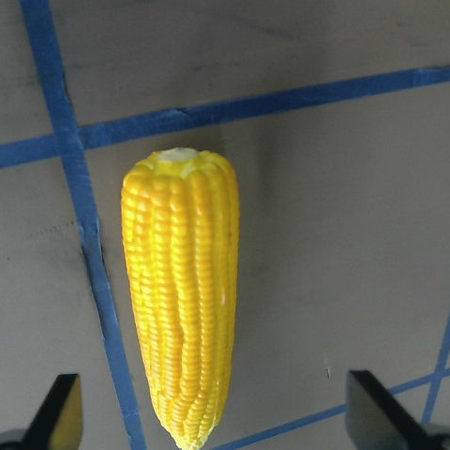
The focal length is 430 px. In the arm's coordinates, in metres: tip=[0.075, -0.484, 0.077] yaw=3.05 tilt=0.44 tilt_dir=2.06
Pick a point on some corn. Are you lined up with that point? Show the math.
Corn: at (180, 213)
Going straight down, the gripper lands at: (185, 325)
Gap right in the picture ≈ -0.002 m
Gap up in the picture ≈ 0.054 m
Picture right, in the arm's axes = (cos(yaw), sin(yaw)) = (cos(3.05), sin(3.05)) = (-0.996, 0.091)
Picture up, in the arm's axes = (-sin(yaw), cos(yaw)) = (-0.091, -0.996)
Move = gap right × picture right + gap up × picture up = -0.002 × (-0.996, 0.091) + 0.054 × (-0.091, -0.996) = (-0.003, -0.054) m
New position = tip + move = (0.075, -0.484) + (-0.003, -0.054) = (0.072, -0.538) m
Length of the move = √((-0.003)² + (-0.054)²) = 0.054 m
Lined up (within 0.02 m)? 0.054 ≥ 0.02, so no
